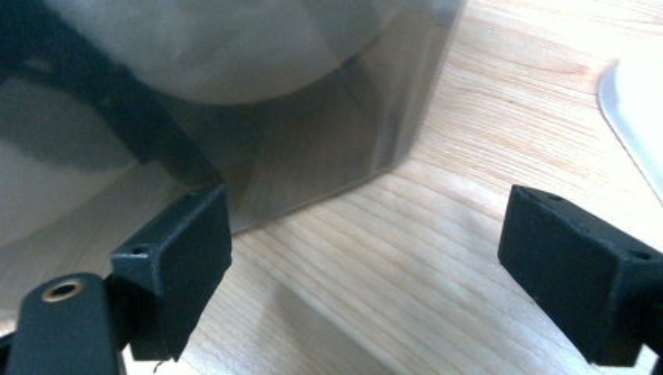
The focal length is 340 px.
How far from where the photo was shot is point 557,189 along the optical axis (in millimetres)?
134

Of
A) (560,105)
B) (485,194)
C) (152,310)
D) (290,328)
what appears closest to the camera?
(152,310)

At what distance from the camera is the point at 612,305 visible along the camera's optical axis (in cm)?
6.2

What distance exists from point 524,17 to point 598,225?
177 mm

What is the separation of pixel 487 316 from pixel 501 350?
10 millimetres

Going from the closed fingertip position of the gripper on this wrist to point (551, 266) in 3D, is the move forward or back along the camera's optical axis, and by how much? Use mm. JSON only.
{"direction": "back", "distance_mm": 36}

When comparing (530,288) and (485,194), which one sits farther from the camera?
(485,194)

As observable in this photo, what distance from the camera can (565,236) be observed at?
0.072 metres

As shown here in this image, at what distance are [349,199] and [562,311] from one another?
0.082m

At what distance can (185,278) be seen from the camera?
0.071m

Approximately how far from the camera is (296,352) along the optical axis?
110 mm

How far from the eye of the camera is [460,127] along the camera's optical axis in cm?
15.6

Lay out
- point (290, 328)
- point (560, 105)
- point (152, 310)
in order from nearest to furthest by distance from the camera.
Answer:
point (152, 310) → point (290, 328) → point (560, 105)

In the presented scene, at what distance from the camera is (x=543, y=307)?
7.9 cm

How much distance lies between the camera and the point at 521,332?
10.7cm

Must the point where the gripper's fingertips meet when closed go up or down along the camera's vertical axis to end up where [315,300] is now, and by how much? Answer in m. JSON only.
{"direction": "down", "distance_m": 0.033}

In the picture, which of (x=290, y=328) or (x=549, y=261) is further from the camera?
(x=290, y=328)

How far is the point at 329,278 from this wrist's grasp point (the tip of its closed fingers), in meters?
0.030

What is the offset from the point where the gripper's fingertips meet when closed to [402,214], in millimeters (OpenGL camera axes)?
(19, -4, -21)

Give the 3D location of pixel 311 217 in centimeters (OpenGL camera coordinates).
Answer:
(-0.8, -1.2, -13.7)

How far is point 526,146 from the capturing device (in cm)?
14.7

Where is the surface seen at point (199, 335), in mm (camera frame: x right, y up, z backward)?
(-45, -50, -115)

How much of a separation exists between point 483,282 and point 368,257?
41 mm

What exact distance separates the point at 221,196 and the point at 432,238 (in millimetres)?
79

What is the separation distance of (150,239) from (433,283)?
0.091 m

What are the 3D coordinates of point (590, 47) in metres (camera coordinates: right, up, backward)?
(0.138, 0.074, -0.179)

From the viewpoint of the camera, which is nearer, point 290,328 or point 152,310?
point 152,310
